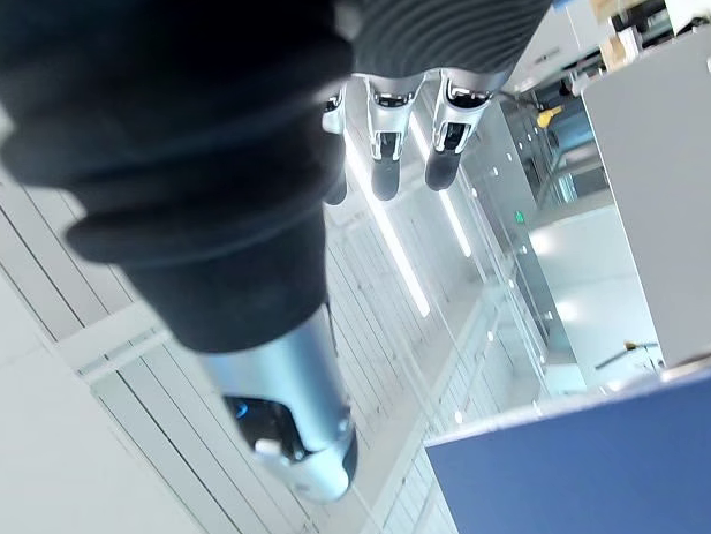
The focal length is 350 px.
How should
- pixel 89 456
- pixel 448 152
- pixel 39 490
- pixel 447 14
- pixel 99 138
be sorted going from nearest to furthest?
pixel 99 138, pixel 447 14, pixel 448 152, pixel 39 490, pixel 89 456

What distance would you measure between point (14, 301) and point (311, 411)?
7.437 ft

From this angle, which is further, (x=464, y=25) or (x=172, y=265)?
(x=464, y=25)

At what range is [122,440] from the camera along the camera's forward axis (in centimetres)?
176.5

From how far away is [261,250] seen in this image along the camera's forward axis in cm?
5.9

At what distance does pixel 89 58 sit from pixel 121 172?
0.046ft

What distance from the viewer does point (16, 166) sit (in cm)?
5.3

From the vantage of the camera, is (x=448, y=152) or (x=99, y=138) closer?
(x=99, y=138)

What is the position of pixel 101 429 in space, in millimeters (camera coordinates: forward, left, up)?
(1712, 1289, -827)

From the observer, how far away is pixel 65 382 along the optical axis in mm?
1665

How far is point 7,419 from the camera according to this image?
144.9cm

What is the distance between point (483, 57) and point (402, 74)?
0.078 ft

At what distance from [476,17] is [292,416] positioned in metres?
0.107

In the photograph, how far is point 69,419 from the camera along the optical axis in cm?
162.5

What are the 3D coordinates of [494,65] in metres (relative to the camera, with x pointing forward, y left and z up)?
(0.111, -0.043, 0.062)

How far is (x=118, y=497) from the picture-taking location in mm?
1674

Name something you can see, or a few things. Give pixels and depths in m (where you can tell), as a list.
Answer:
- long bright light strip (402, 267)
- white panelled ceiling (57, 427): 1.580 m
- flat blue folder (587, 472)
- large pale grey panel (662, 218)

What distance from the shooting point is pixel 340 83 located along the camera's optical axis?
63mm
